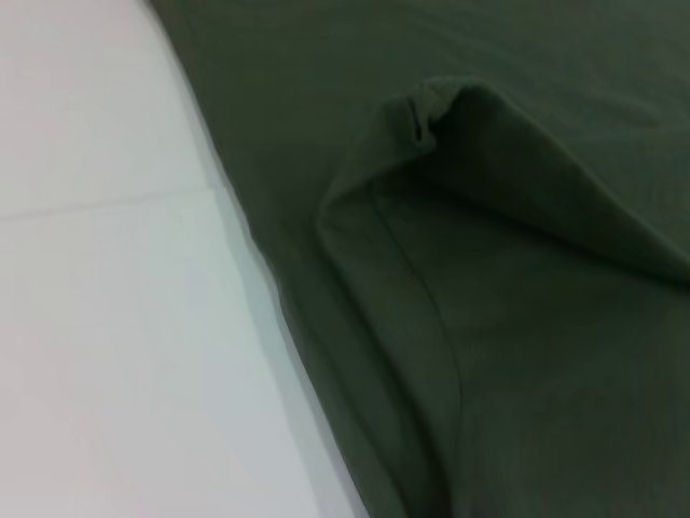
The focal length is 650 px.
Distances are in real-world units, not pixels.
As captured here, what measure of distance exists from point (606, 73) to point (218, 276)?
25.6 centimetres

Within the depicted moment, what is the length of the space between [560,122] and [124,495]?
0.270 metres

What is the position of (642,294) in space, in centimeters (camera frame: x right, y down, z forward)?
(12.6, 1.3, 27.4)

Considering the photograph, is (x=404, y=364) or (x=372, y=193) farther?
(x=372, y=193)

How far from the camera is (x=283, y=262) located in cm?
26.6

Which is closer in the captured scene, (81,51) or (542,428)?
(542,428)

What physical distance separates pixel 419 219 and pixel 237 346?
0.328ft

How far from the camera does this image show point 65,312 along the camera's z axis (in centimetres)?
24.4

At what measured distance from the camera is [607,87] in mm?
368

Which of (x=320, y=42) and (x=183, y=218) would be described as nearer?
(x=183, y=218)

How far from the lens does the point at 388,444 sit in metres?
0.223

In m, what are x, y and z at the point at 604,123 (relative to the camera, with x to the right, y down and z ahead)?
(0.140, -0.073, 0.347)

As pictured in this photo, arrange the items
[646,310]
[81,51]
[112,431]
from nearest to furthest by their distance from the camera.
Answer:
[112,431] → [646,310] → [81,51]

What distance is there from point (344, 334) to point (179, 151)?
0.397 feet

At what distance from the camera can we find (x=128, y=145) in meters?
0.302

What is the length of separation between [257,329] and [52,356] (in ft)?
0.235

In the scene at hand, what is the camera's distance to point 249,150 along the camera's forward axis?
306mm

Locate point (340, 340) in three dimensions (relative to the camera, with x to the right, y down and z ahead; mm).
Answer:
(1, 29, 247)

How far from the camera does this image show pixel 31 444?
0.213 metres

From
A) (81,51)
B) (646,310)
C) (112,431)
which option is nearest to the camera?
(112,431)

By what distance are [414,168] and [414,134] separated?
3.4 centimetres

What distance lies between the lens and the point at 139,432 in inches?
8.61

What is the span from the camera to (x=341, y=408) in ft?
0.750
